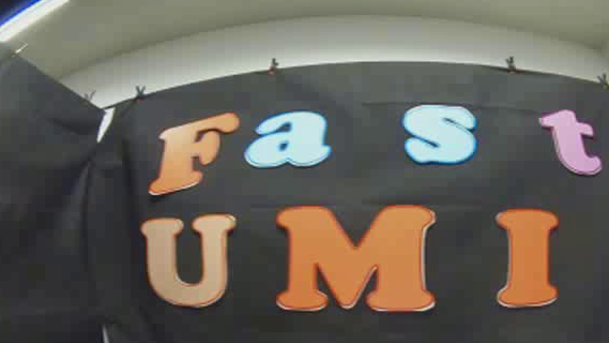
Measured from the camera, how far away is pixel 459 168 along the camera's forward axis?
78.5 centimetres

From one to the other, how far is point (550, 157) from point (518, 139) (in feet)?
0.35

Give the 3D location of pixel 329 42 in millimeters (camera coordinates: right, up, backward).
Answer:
(66, 552, -1201)

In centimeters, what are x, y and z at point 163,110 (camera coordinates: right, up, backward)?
(-51.2, 27.5, -116.8)

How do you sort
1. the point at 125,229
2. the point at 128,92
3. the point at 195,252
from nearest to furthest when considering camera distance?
the point at 195,252
the point at 125,229
the point at 128,92

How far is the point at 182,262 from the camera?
0.86 m

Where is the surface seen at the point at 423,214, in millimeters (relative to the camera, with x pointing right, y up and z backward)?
(279, -110, -765)

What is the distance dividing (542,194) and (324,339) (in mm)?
690

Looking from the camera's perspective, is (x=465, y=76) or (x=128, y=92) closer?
(x=465, y=76)

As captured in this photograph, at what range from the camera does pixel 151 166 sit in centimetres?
104.8

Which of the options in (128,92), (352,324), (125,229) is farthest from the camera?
(128,92)

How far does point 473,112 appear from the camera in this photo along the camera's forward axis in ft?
2.77

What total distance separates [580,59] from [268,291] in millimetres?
1414

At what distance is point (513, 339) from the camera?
59.3 cm

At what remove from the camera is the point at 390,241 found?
75.5 centimetres

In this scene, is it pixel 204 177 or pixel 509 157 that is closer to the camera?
pixel 509 157

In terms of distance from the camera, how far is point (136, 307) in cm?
91.3

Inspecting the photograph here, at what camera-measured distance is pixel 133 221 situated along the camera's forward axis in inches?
39.09

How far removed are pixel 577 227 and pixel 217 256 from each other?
944 mm

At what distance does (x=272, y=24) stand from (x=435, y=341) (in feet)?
4.54

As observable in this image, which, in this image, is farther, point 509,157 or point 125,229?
point 125,229

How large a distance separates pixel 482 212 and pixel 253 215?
1.863 feet

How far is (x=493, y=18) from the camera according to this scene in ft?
3.54
